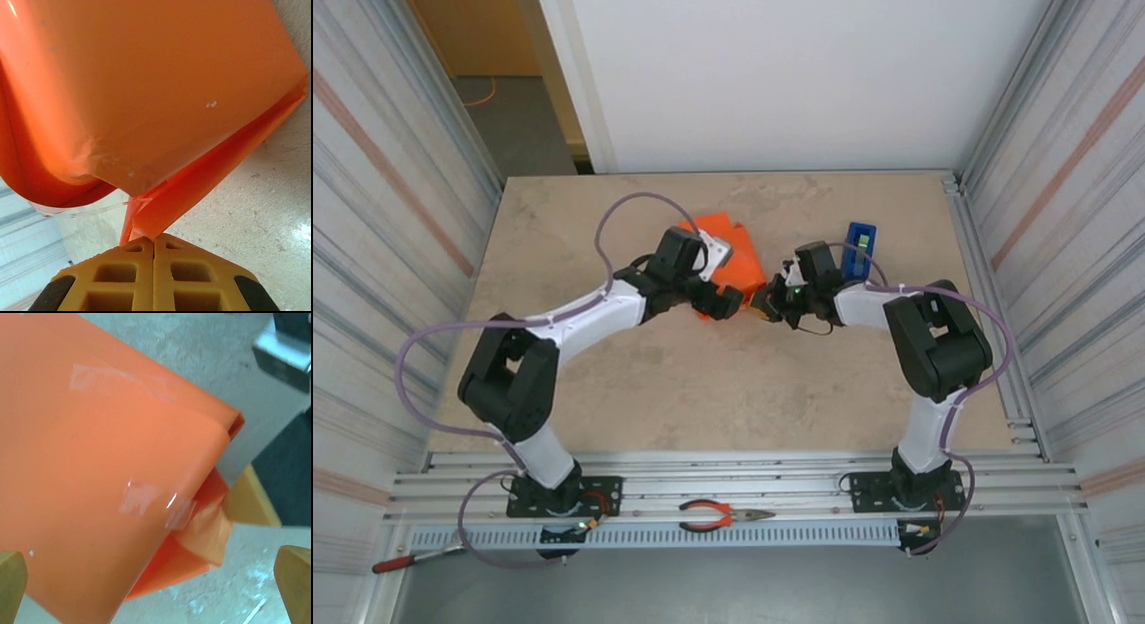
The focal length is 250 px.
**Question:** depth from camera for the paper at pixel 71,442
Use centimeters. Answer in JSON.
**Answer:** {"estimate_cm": 14.0}

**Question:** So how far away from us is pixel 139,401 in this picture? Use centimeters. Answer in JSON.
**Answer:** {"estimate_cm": 15.0}

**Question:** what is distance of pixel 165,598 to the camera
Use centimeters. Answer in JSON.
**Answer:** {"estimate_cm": 18.9}

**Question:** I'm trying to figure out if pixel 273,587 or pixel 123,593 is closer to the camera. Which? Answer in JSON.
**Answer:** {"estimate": "pixel 123,593"}

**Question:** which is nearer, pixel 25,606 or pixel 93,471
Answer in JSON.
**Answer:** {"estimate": "pixel 93,471"}

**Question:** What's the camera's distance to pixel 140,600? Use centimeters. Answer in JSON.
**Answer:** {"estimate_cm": 18.6}

